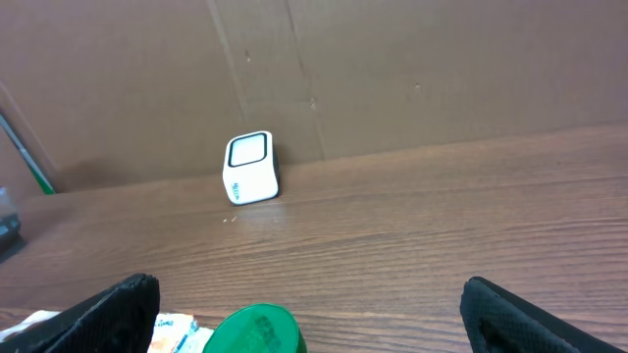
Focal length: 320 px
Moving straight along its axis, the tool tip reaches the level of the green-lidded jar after 7.0 cm.
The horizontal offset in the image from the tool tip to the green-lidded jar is 3.2 cm left.
